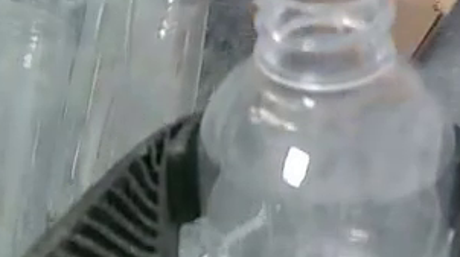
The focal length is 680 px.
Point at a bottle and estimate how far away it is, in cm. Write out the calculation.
Pixel: (328, 140)
Endpoints: (201, 173), (445, 173)
Size in pixels = 445 - 201 = 244 px
Real size ≈ 4.1 cm
Depth = focal length · real size / size in pixels = 680 · 4.1 / 244 = 11.4 cm
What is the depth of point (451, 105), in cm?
27.5
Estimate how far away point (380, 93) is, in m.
0.11
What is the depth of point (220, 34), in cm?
27.9
